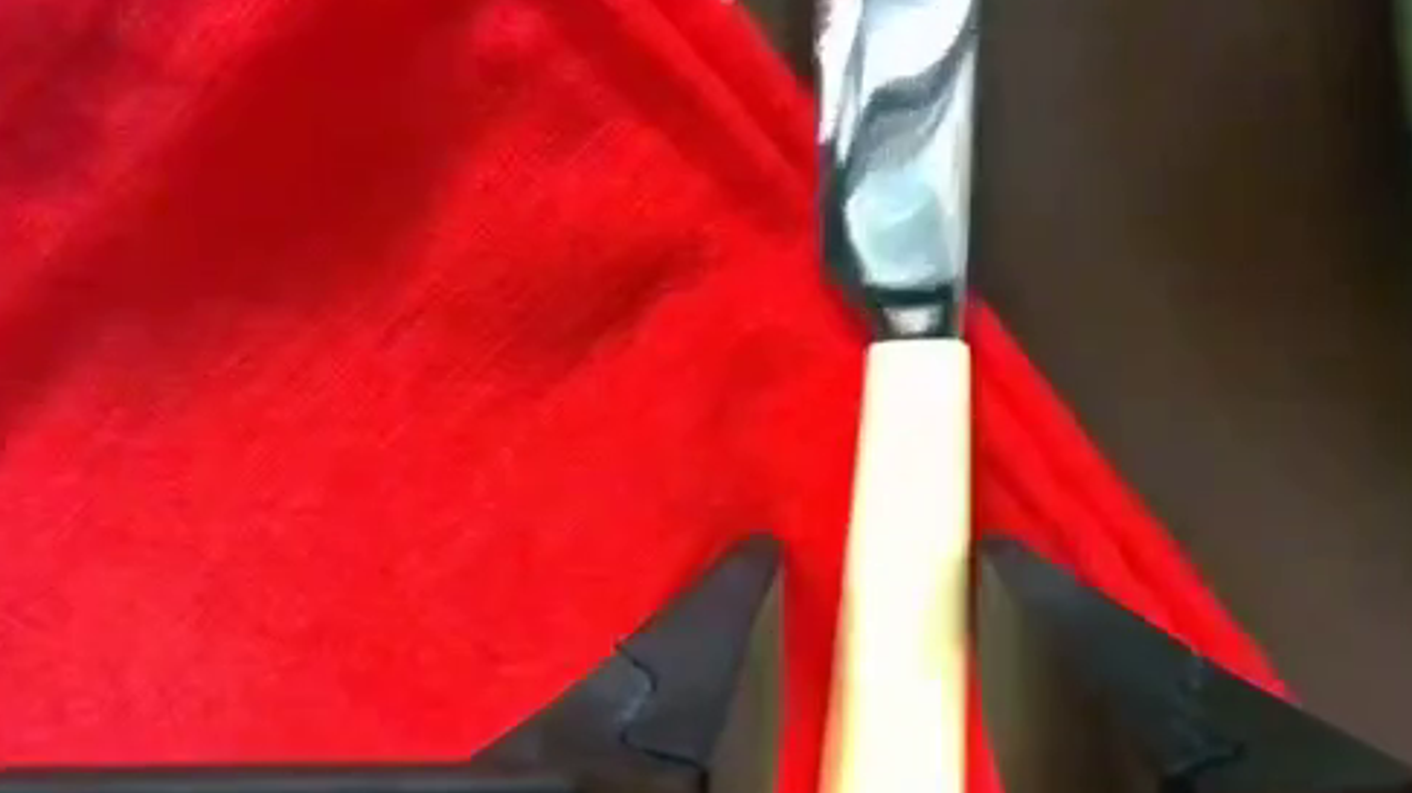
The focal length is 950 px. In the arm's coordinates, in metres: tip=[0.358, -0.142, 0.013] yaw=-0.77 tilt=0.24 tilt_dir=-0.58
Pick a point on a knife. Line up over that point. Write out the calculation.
Knife: at (902, 442)
Where the gripper would land: (889, 584)
Error right in the image ≈ 0.000 m
Error up in the image ≈ 0.018 m
Image right, in the arm's axes = (cos(yaw), sin(yaw)) = (cos(-0.77), sin(-0.77)) = (0.718, -0.696)
Image up, in the arm's axes = (-sin(yaw), cos(yaw)) = (0.696, 0.718)
Move = error right · image right + error up · image up = 0.000 · (0.718, -0.696) + 0.018 · (0.696, 0.718) = (0.013, 0.013) m
Goal = tip + move = (0.358, -0.142) + (0.013, 0.013) = (0.371, -0.129) m
Distance to move = √(0.013² + 0.013²) = 0.018 m
Lined up before the move (within 0.02 m)? 0.018 < 0.02, so yes
